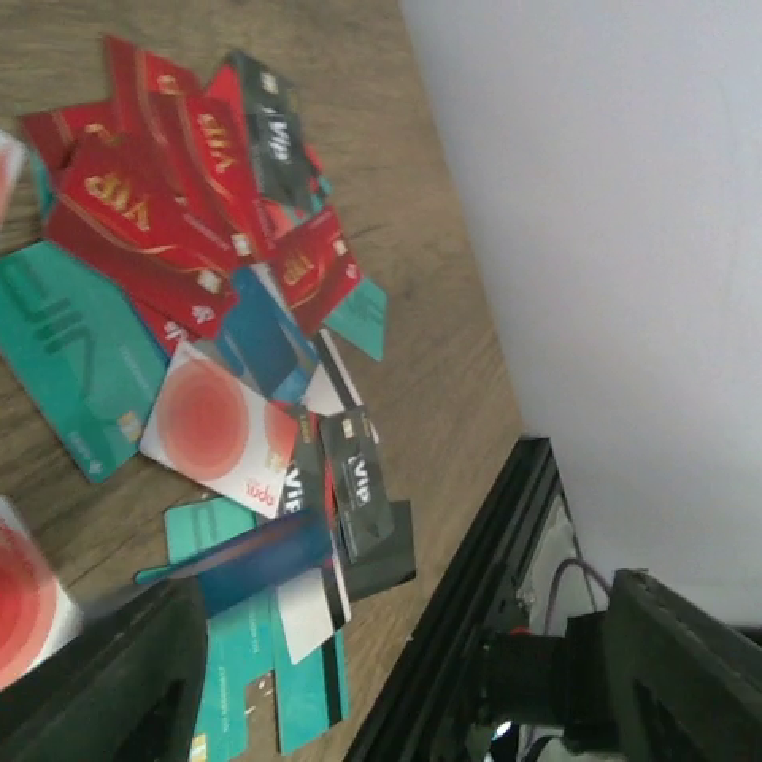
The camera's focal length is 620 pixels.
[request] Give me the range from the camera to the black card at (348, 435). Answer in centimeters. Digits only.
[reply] 38.1
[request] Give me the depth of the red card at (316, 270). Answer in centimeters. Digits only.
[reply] 37.9
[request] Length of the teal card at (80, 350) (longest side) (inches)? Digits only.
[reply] 3.2
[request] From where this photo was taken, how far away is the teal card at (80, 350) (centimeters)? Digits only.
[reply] 23.5
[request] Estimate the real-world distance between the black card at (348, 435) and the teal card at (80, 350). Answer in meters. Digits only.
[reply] 0.177
